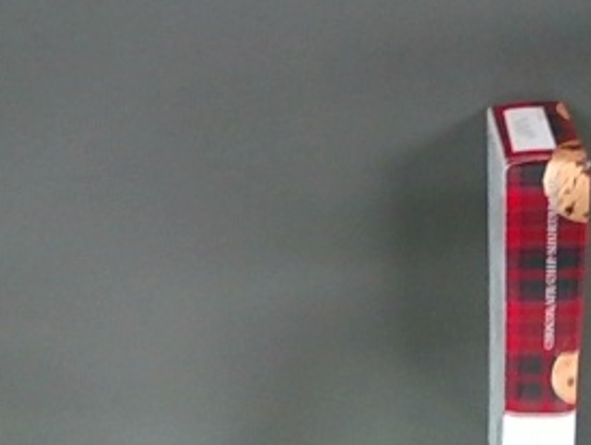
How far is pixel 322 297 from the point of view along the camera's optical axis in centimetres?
52.5

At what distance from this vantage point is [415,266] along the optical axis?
511 mm

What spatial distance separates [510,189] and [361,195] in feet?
0.38

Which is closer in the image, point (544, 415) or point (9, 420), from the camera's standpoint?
point (544, 415)

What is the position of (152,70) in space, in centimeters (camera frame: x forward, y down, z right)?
(46.6, -8.5, -8.0)

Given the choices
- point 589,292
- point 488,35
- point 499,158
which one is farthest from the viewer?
point 589,292

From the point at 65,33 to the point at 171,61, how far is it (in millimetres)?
60

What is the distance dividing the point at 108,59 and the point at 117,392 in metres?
0.23

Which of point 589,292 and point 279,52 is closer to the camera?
point 279,52

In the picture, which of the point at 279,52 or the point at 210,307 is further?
the point at 210,307

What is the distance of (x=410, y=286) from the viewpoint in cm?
51.7

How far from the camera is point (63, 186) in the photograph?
50.2cm

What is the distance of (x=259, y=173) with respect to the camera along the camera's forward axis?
0.49 m

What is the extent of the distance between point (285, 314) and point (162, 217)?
0.325ft

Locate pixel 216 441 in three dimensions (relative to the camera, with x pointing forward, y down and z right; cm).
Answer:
(58.1, 15.0, -5.4)

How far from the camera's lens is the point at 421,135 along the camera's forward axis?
1.551 feet

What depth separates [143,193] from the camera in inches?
19.73

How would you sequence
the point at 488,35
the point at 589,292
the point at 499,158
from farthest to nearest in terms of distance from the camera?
the point at 589,292 > the point at 488,35 > the point at 499,158

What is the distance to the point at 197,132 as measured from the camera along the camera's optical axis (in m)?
0.48

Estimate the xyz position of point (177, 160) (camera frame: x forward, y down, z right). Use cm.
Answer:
(49.0, -3.6, -6.9)

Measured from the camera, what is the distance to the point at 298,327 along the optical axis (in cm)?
53.6

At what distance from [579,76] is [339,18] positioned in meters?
0.14

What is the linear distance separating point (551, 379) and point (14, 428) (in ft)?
1.20
